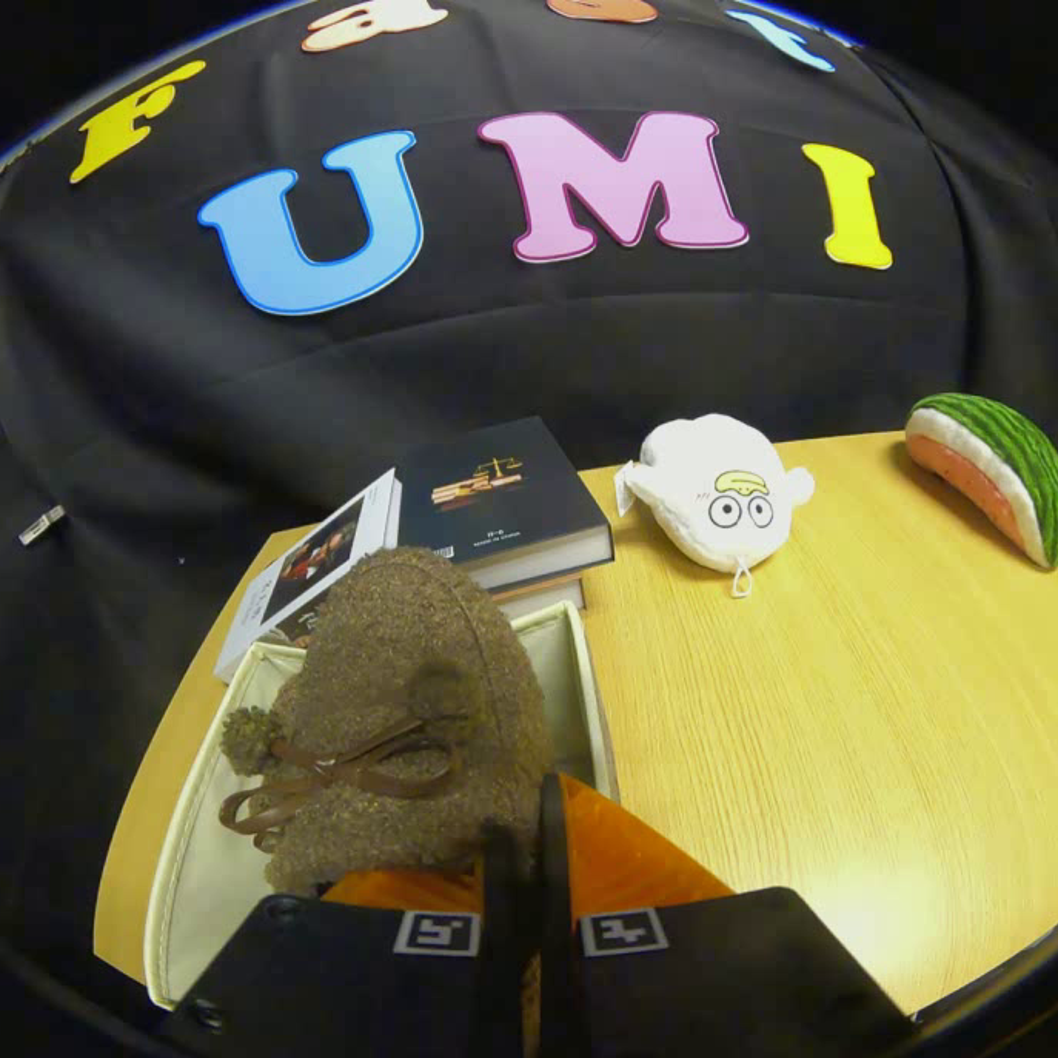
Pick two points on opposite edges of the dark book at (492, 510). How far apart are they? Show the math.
Physical size ≈ 16.5 cm
Edge pixels: (396, 537), (584, 485)
Apparent size = √((584 - 396)² + (537 - 485)²) = 195 px
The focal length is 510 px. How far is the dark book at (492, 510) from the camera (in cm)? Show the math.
Distance from the camera = focal length × physical size / apparent size = 510 × 16.5 / 195 = 43.2 cm
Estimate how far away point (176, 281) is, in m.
0.483
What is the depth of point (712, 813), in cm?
28.6
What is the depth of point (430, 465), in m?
0.515
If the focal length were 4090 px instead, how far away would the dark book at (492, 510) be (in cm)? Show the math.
Distance from the camera = focal length × physical size / apparent size = 4090 × 16.5 / 195 = 346.1 cm
